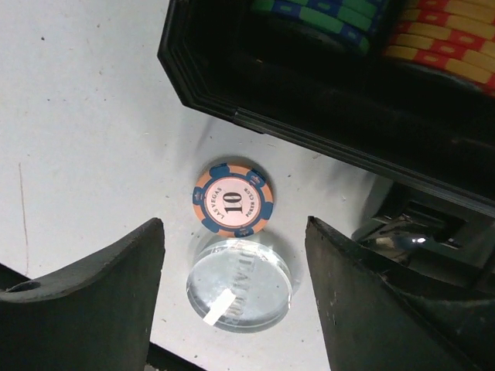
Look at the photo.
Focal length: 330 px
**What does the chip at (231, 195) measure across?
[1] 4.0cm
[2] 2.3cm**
1

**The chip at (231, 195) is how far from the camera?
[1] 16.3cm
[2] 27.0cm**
1

